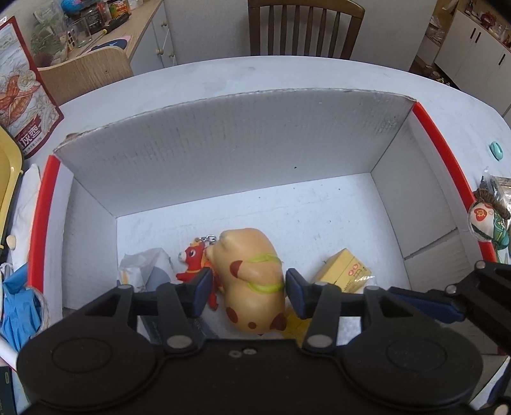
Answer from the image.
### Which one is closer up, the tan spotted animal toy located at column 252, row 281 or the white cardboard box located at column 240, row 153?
the tan spotted animal toy

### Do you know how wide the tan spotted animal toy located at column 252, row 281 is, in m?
~0.041 meters

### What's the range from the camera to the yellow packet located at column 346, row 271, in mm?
~162 millimeters

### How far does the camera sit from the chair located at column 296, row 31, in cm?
~71.3 centimeters

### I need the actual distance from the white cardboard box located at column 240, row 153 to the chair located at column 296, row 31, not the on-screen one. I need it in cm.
~89.4 centimeters

